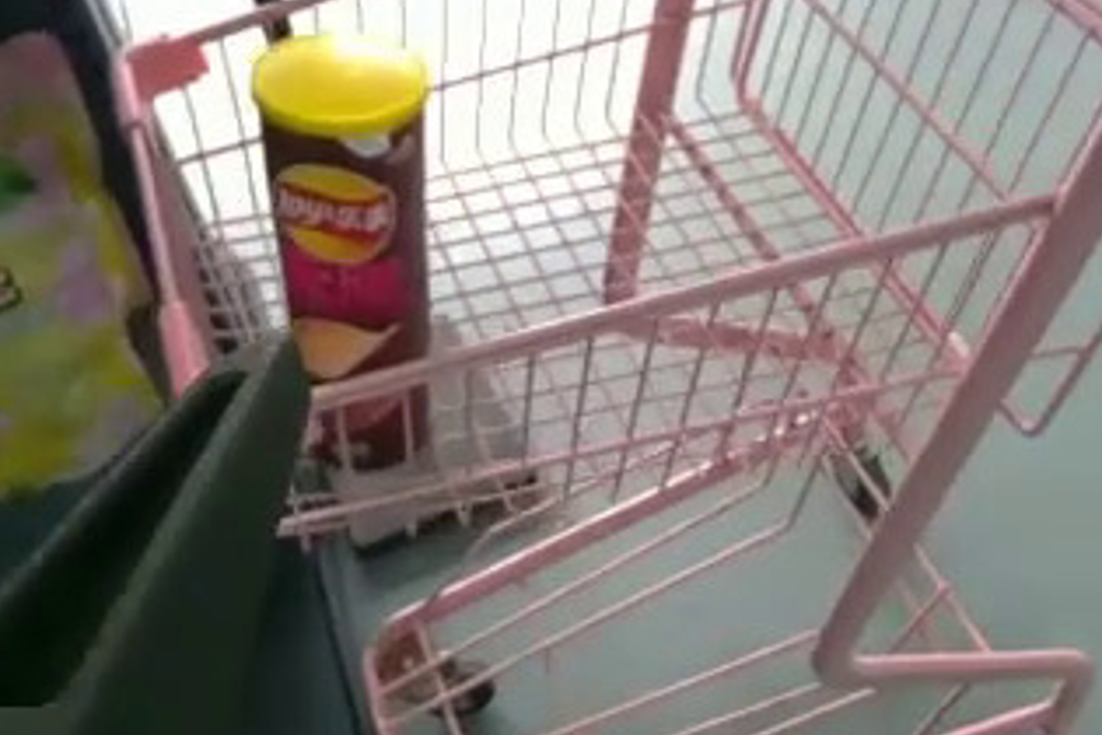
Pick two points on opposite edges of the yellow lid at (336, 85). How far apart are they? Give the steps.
Real size ≈ 6.6 cm
Edge pixels: (253, 85), (428, 85)
Apparent size = 428 − 253 = 175 px
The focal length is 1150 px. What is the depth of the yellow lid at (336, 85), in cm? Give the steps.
Depth = focal length × real size ÷ apparent size = 1150 × 6.6 ÷ 175 = 43.4 cm
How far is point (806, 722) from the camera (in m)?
1.146
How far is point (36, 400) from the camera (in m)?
0.657
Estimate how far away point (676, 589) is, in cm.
125.9
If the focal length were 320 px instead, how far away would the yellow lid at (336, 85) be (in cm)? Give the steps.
Depth = focal length × real size ÷ apparent size = 320 × 6.6 ÷ 175 = 12.1 cm
